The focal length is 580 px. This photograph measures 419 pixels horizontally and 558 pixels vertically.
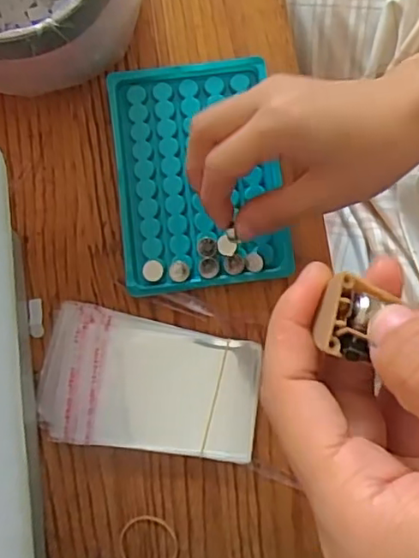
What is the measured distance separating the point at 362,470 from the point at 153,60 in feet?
0.914

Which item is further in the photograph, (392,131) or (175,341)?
(175,341)

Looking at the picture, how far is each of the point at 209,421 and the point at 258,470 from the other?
0.123 feet

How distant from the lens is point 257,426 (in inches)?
13.44

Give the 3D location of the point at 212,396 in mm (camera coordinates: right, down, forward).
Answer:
(2, 63, 337)

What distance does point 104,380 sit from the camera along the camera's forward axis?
0.337 metres

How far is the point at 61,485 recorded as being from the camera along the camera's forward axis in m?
0.343

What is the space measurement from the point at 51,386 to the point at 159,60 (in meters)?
0.199

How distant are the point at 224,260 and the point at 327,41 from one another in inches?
6.79

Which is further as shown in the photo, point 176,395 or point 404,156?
point 176,395

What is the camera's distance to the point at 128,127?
0.335 m

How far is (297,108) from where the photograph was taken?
0.244m

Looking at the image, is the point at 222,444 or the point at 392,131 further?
the point at 222,444

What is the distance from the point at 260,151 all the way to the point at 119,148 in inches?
4.46

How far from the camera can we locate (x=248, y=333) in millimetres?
341

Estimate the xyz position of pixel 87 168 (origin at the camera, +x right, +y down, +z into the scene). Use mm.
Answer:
(-73, -67, 346)

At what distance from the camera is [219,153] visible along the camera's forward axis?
25.7cm

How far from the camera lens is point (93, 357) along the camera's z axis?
336 mm

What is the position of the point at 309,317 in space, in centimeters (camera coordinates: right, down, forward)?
(2.7, 1.0, 15.8)

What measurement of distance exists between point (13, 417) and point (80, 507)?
13.9 centimetres

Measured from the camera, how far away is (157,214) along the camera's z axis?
33.4 centimetres
